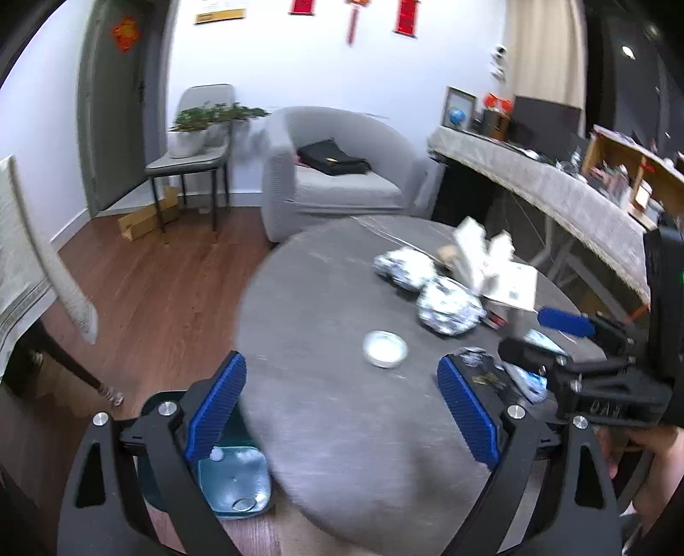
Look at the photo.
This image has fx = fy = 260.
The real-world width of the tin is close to 0.038 m.
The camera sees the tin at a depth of 0.203 m.
